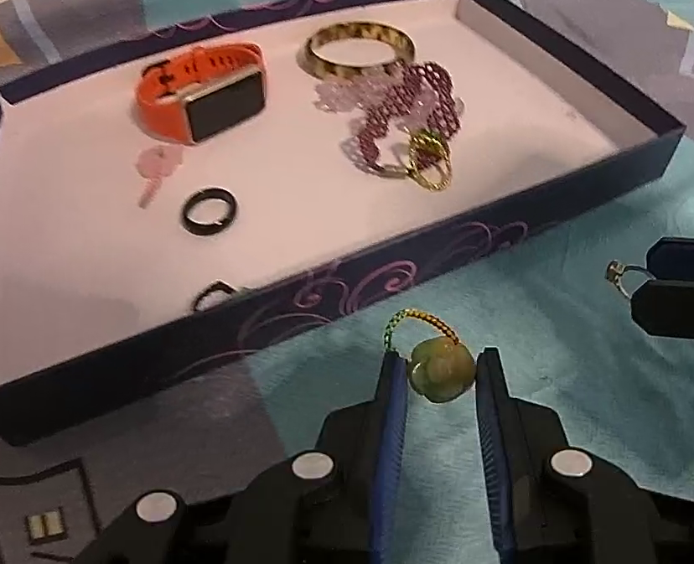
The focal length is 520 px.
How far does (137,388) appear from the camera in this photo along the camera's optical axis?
146mm

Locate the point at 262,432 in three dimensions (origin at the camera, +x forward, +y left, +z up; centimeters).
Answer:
(14.7, 2.6, -4.4)

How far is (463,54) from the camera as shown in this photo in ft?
0.90

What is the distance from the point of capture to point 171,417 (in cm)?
14.9

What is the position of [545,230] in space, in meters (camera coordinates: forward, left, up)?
(0.191, -0.077, 0.020)

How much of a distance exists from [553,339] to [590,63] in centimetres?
15.7

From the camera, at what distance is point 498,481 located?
79 mm

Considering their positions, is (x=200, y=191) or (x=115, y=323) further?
(x=200, y=191)

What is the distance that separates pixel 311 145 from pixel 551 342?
13.0cm

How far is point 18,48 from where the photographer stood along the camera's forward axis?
0.911ft

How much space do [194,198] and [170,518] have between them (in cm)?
14.6

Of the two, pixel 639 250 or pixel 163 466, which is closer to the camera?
pixel 163 466

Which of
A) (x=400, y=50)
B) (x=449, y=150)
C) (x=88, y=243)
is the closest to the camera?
(x=88, y=243)

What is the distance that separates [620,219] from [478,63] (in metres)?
0.13

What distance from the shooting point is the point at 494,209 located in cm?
16.1

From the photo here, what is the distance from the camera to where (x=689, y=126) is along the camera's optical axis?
0.24 meters

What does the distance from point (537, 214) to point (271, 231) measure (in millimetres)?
98

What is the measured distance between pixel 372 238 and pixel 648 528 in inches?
5.65

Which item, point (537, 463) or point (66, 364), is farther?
point (66, 364)

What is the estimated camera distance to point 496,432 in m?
0.09

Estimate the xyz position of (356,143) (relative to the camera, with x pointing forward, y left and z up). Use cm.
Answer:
(22.1, -0.3, 6.0)

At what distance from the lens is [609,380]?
0.499 ft

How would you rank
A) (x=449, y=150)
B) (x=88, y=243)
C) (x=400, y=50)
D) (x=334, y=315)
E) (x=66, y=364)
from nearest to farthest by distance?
(x=66, y=364)
(x=334, y=315)
(x=88, y=243)
(x=449, y=150)
(x=400, y=50)
